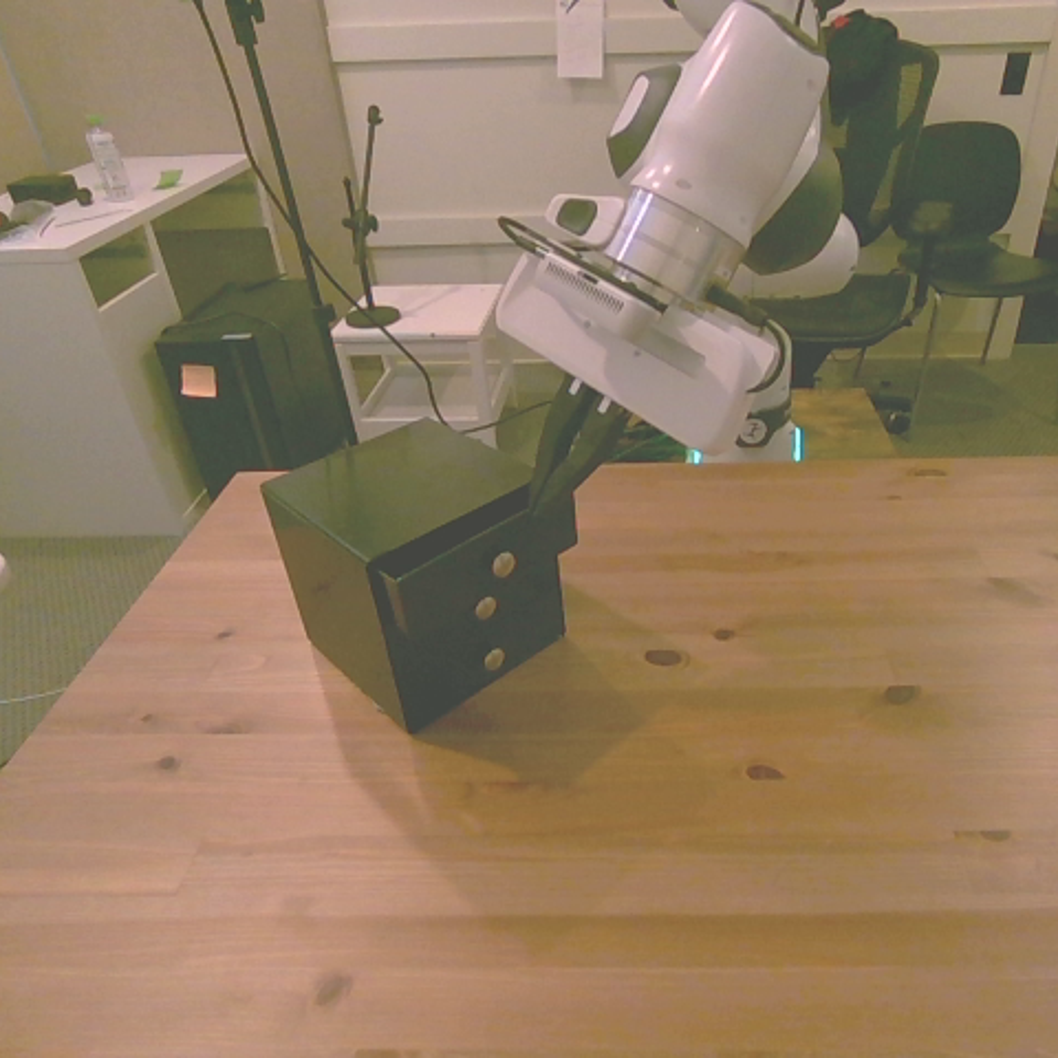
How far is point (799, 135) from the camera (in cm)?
52.0
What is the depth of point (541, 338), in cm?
59.0
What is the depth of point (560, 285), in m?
0.587
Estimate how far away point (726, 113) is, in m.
0.502
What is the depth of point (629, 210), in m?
0.534
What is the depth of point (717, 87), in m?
0.503
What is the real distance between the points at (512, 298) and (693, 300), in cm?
13.9
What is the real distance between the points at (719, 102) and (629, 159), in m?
0.091
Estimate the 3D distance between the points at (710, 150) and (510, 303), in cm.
17.5
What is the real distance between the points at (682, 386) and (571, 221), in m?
0.136
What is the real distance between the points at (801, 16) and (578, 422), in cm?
39.0
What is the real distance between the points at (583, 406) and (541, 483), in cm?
6.1
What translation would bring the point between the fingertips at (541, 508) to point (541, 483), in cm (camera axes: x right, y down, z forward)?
0.1, -1.7, -1.3
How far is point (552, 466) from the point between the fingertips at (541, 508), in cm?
3.4
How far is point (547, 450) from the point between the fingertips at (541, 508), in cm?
4.3
